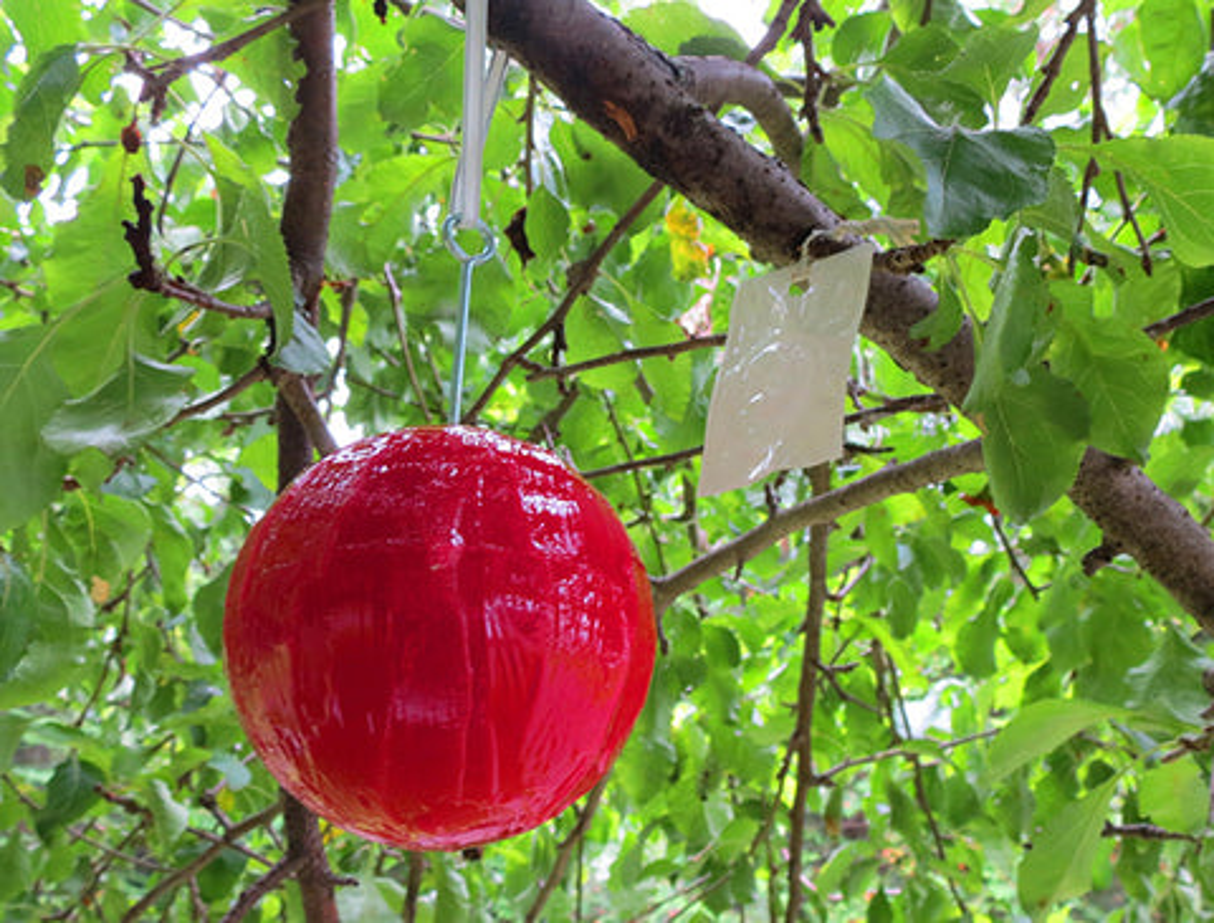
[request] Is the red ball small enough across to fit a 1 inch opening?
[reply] no
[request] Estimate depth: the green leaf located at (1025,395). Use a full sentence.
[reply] The green leaf located at (1025,395) sits 12.9 inches from the camera.
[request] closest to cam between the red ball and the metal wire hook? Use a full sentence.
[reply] Depth-wise, of the red ball and the metal wire hook, the nearer is the red ball.
